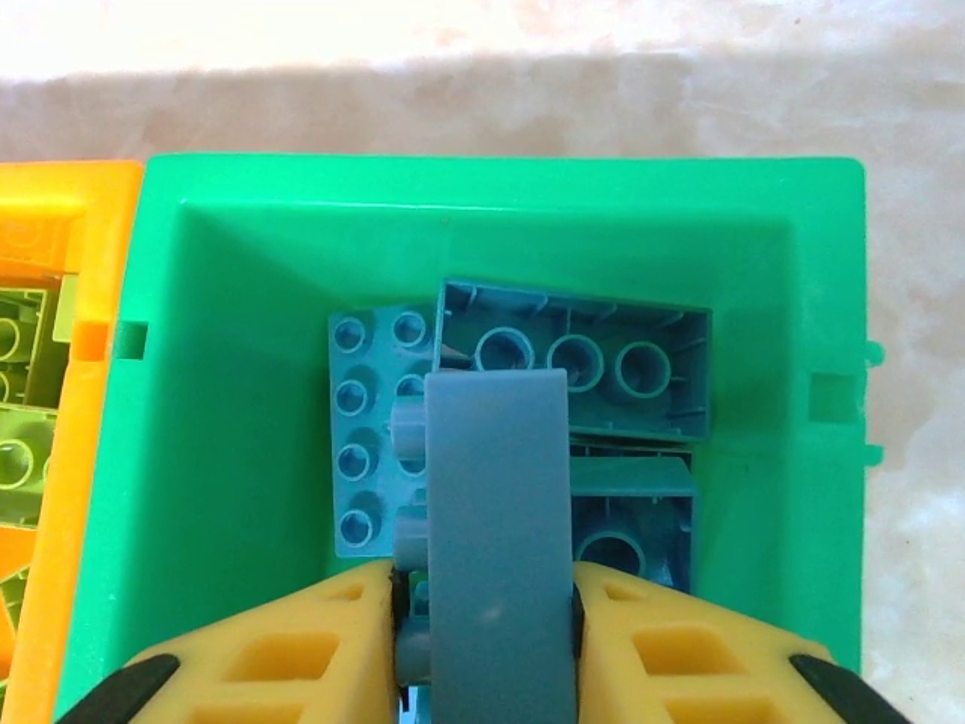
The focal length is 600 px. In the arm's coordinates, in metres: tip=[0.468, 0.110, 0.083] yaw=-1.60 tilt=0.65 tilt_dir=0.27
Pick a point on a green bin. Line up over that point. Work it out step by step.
Green bin: pixel (226, 423)
Where the gripper would land: (486, 592)
Error right in the picture ~ -0.055 m
Error up in the picture ~ 0.028 m
Picture right, in the arm's axes = (cos(yaw), sin(yaw)) = (cos(-1.60), sin(-1.60)) = (-0.029, -1.000)
Picture up, in the arm's axes = (-sin(yaw), cos(yaw)) = (1.000, -0.029)
Move = error right * picture right + error up * picture up = -0.055 * (-0.029, -1.000) + 0.028 * (1.000, -0.029) = (0.030, 0.054) m
New position = tip + move = (0.468, 0.110) + (0.030, 0.054) = (0.498, 0.164) m
Distance to move = sqrt(0.030**2 + 0.054**2) = 0.062 m
Lined up to begin with (within 0.02 m)? 0.062 >= 0.02, so no
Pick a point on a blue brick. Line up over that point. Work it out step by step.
Blue brick: pixel (495, 498)
Where the gripper would land: (486, 592)
Error right in the picture ~ 0.006 m
Error up in the picture ~ 0.015 m
Picture right, in the arm's axes = (cos(yaw), sin(yaw)) = (cos(-1.60), sin(-1.60)) = (-0.029, -1.000)
Picture up, in the arm's axes = (-sin(yaw), cos(yaw)) = (1.000, -0.029)
Move = error right * picture right + error up * picture up = 0.006 * (-0.029, -1.000) + 0.015 * (1.000, -0.029) = (0.015, -0.006) m
New position = tip + move = (0.468, 0.110) + (0.015, -0.006) = (0.483, 0.104) m
Distance to move = sqrt(0.015**2 + (-0.006)**2) = 0.016 m
Lined up to begin with (within 0.02 m)? 0.016 < 0.02, so yes
